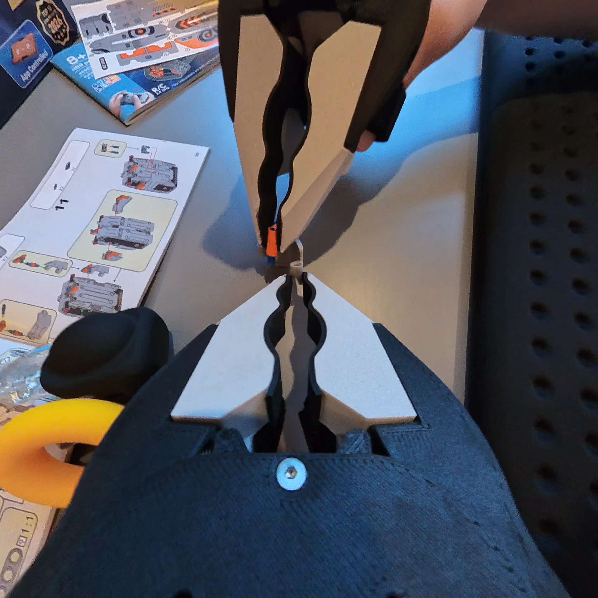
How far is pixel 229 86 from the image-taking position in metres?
0.123

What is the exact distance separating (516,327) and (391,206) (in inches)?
4.53

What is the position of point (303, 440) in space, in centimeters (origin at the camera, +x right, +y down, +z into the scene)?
(0.3, 8.3, 14.7)

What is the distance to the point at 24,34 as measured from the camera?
0.223 metres

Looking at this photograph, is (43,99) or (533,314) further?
(43,99)

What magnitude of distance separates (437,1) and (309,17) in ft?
0.184

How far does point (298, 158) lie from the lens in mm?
121

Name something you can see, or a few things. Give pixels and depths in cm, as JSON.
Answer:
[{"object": "open instruction booklet", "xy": [106, 220], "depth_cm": 19.3}, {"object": "orange connector", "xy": [271, 241], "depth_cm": 14.8}, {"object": "dark studded mat", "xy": [543, 258], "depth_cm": 15.7}, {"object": "grey table", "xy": [404, 258], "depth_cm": 18.2}]

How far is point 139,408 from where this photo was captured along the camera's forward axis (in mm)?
67

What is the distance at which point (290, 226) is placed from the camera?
5.46 inches

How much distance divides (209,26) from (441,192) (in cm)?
29.4

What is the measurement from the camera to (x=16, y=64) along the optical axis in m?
0.224

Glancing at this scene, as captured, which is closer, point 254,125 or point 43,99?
point 254,125

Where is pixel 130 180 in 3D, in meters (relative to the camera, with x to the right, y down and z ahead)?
(-0.138, -0.097, 0.206)

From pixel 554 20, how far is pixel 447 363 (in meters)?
0.230

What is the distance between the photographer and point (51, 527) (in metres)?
0.137

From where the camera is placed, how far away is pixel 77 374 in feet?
0.375
